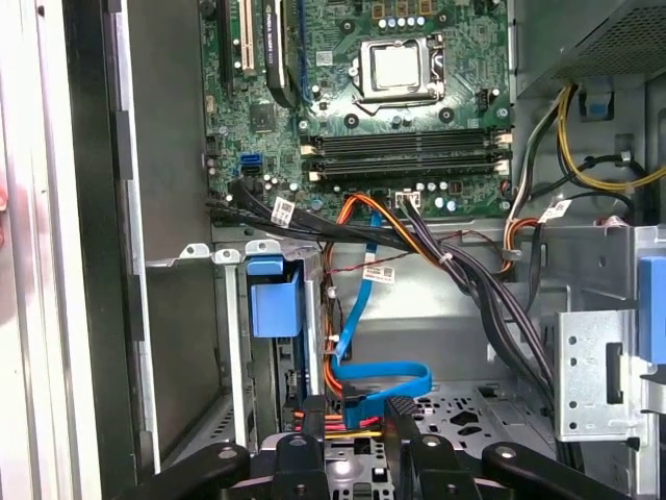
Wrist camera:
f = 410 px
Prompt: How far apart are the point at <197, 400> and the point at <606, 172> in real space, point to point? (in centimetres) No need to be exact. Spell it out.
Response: Thirty-six centimetres.

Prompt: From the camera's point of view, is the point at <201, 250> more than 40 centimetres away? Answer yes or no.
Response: No.

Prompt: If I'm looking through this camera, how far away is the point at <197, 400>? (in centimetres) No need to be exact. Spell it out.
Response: Thirty centimetres.

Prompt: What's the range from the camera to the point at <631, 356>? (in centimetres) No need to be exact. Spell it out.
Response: Nineteen centimetres.

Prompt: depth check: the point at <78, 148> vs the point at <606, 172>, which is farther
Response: The point at <606, 172>.

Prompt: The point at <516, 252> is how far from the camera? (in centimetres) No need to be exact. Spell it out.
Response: Thirty centimetres.

